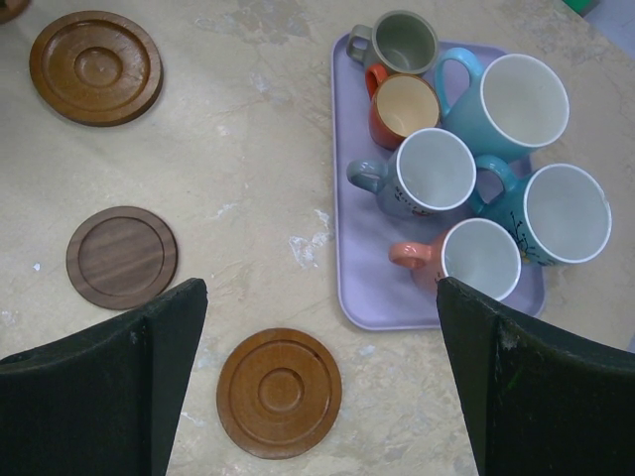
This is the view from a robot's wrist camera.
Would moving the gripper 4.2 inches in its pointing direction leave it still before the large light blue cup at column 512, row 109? yep
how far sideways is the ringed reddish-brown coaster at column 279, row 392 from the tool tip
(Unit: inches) For the ringed reddish-brown coaster at column 279, row 392: 1.5 inches left.
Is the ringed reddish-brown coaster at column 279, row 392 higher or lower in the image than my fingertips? The ringed reddish-brown coaster at column 279, row 392 is lower in the image.
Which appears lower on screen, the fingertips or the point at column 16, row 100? The fingertips are lower in the picture.
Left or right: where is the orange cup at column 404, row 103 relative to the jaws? Hmm, right.
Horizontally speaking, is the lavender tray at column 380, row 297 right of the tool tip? yep
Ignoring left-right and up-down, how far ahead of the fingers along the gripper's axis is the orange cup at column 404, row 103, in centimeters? About 24.0 centimeters.
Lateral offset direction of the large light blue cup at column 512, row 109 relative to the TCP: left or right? It's right for the large light blue cup at column 512, row 109.
